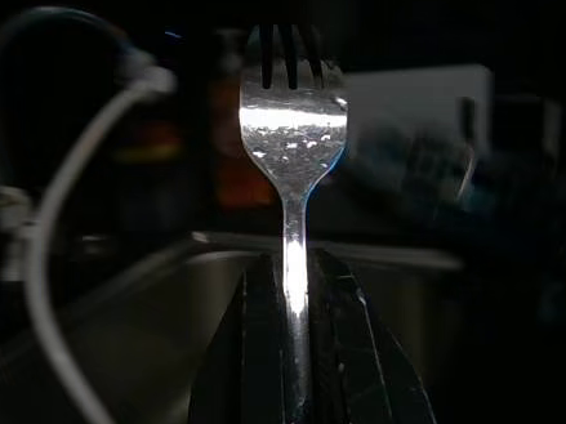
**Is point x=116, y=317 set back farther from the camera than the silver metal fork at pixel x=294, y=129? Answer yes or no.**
yes

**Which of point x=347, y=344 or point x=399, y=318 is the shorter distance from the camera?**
Pretty sure it's point x=347, y=344.

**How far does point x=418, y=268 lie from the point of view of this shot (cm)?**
62.2 centimetres or so.

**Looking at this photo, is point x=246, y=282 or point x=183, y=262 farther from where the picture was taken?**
Probably point x=183, y=262.

